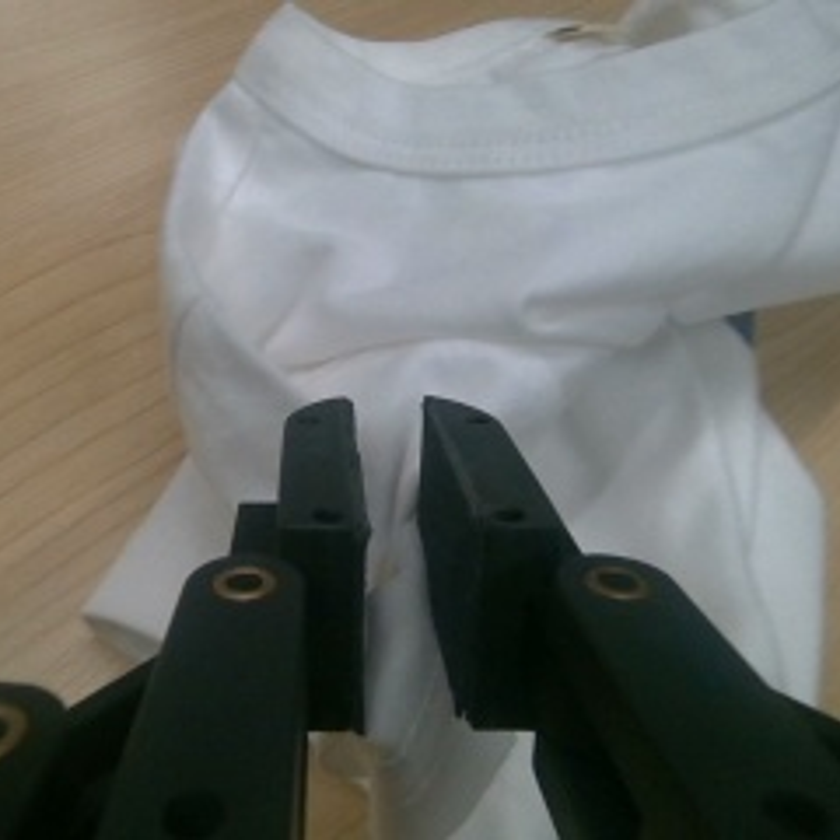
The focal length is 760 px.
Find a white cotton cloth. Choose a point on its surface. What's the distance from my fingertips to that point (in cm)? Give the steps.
Where the fingertips would meet: pixel (373, 470), depth ≈ 11.4 cm
White cotton cloth: pixel (484, 208), depth ≈ 17.1 cm
Forward = object depth - fingertip depth = 17.1 - 11.4 = 5.7 cm
Right of the fingertips ≈ 3.0 cm
Down from the fingertips ≈ -5.5 cm
Total distance = sqrt(forward^2 + right^2 + down^2) = sqrt(5.7^2 + 3.0^2 + (-5.5)^2) = 8.5 cm
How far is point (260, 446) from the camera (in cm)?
14.7
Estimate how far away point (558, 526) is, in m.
0.077
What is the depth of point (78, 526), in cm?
15.6
